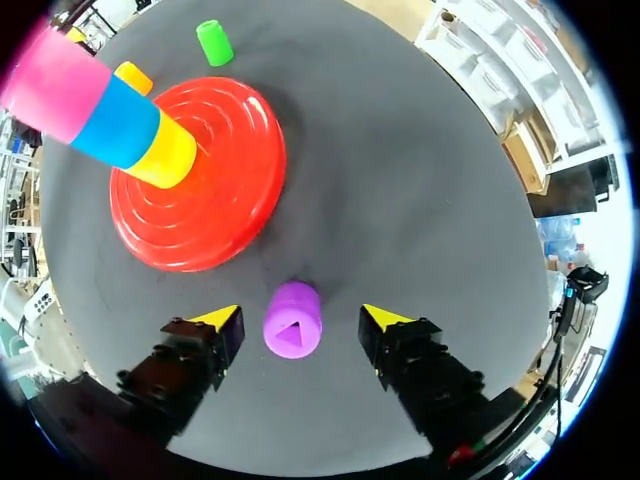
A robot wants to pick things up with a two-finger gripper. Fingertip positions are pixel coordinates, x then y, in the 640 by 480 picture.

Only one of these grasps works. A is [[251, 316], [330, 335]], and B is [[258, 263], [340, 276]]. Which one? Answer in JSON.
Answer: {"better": "A", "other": "slips"}

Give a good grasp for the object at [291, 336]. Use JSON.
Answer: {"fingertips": [[254, 306], [334, 317]]}

